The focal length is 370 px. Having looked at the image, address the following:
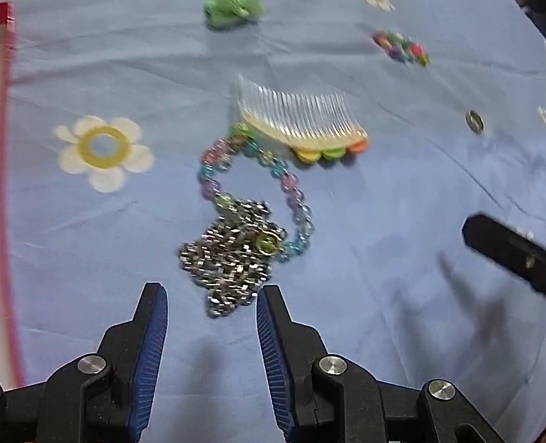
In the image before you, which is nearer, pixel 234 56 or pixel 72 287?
pixel 72 287

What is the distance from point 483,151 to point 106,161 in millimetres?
317

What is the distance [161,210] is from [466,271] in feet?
0.667

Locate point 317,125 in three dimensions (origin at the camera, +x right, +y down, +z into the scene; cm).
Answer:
(2.9, -5.9, 22.5)

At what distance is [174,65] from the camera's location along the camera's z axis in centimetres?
20.2

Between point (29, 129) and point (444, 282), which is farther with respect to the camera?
point (444, 282)

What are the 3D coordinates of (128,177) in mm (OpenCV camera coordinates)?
(-68, -21, 166)

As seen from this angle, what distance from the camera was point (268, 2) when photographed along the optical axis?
258mm

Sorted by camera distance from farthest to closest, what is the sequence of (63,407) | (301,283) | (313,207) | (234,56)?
(234,56), (313,207), (301,283), (63,407)

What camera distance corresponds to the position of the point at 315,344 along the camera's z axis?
94mm

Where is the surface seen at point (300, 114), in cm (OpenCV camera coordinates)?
(1.8, -6.6, 22.4)

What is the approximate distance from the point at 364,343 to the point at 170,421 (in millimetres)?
102

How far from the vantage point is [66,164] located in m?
0.155

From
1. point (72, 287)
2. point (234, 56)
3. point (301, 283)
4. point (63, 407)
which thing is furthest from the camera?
point (234, 56)

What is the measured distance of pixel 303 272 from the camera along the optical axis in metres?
0.185

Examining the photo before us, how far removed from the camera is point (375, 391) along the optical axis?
75mm

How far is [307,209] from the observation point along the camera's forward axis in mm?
199

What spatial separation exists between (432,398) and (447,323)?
0.517ft

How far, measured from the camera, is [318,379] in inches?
3.17

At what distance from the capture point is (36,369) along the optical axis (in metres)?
0.118

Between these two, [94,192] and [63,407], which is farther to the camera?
[94,192]

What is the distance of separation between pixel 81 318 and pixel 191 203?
0.074m

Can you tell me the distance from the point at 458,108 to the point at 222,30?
0.231m
